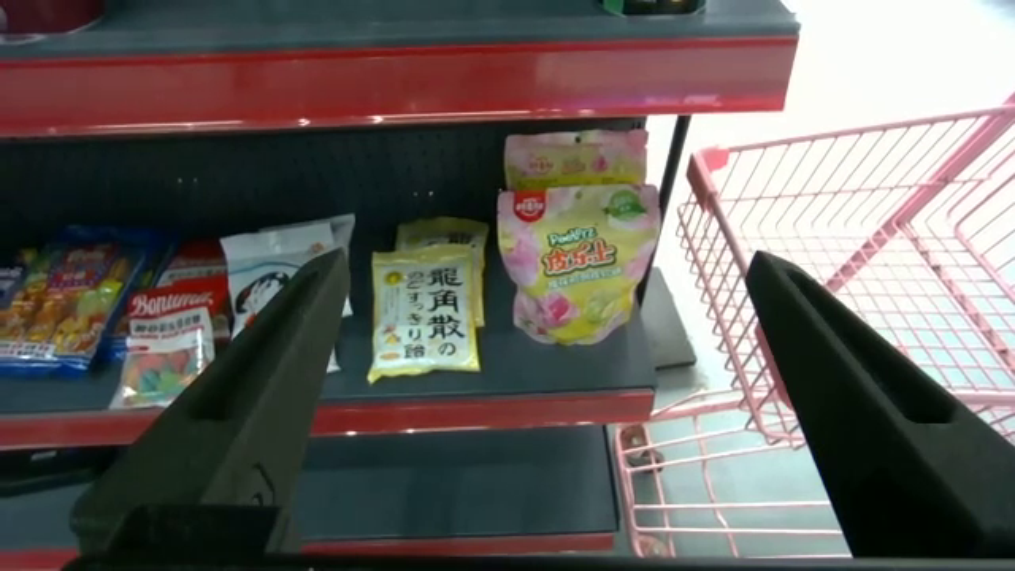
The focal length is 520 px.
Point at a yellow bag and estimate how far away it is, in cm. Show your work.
Position in the image: (424, 327)
Edge pixels: (375, 315), (471, 311)
Apparent size = √((471 - 375)² + (315 - 311)²) = 96 px
Real size ≈ 12.0 cm
Distance = focal length × real size / apparent size = 520 × 12.0 / 96 = 65.0 cm
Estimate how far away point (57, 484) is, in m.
0.91
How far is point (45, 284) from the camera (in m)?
0.67
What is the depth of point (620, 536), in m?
0.92
